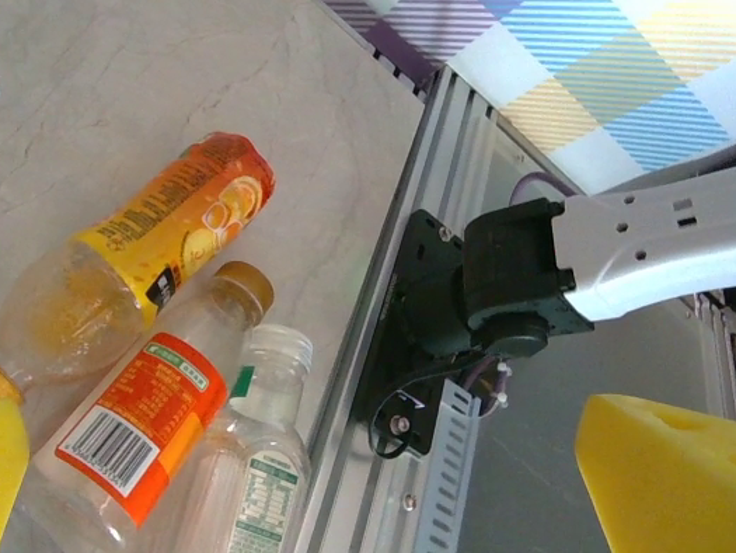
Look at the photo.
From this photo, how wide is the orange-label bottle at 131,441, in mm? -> About 48 millimetres, judging by the image.
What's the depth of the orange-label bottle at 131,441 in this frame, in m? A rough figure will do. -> 0.24 metres.
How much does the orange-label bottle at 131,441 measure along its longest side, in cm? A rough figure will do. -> It's 7 centimetres long.
